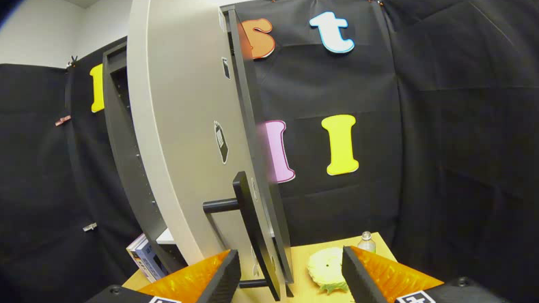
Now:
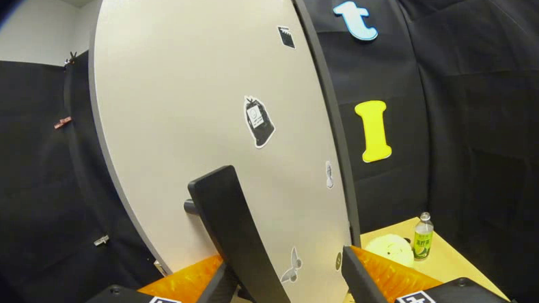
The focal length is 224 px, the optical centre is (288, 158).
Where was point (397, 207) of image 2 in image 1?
[364, 221]
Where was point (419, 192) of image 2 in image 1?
[389, 207]
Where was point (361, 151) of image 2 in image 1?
[326, 164]
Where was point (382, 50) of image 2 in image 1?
[358, 62]
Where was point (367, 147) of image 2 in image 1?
[333, 161]
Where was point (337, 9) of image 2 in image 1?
[314, 20]
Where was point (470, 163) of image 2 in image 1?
[441, 183]
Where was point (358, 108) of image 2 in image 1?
[325, 122]
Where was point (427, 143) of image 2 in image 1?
[400, 159]
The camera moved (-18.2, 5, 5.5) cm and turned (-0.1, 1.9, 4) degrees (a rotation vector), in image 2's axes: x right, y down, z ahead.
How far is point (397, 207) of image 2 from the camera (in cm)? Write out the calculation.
Match in image 1: (364, 221)
Lens distortion: too large to triangulate
Depth ≈ 103.3 cm
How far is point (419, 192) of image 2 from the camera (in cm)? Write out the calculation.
Match in image 1: (389, 207)
Lens distortion: too large to triangulate
Depth ≈ 102.3 cm
